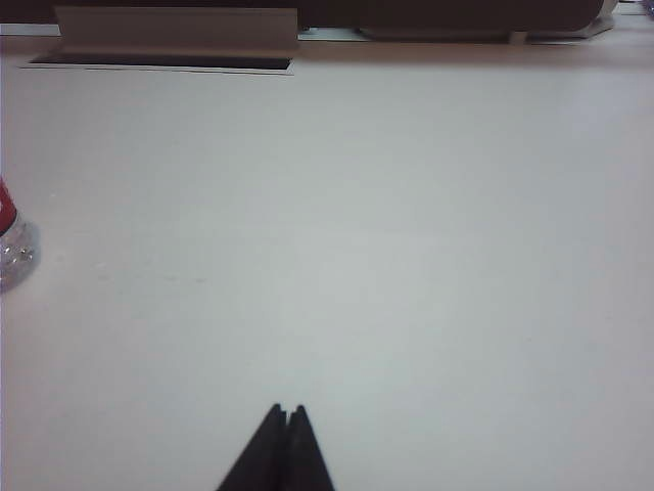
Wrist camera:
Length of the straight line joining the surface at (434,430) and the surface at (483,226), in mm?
about 169 millimetres

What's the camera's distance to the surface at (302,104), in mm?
about 523 millimetres

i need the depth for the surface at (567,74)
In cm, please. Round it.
about 58 centimetres

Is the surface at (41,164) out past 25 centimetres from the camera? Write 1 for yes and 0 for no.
1

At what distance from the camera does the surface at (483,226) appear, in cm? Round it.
about 34 centimetres

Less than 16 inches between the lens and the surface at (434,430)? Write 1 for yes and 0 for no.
1

